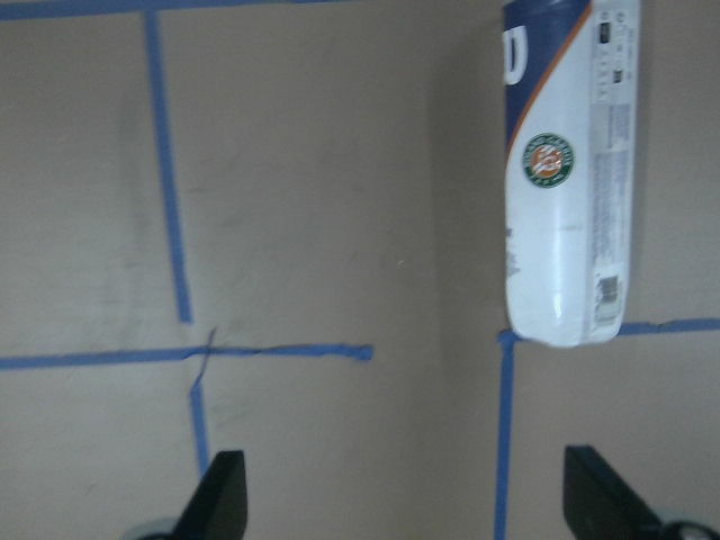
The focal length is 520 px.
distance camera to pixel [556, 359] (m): 0.40
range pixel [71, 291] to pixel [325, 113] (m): 0.22
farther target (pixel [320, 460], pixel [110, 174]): pixel [320, 460]
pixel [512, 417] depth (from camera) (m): 0.41
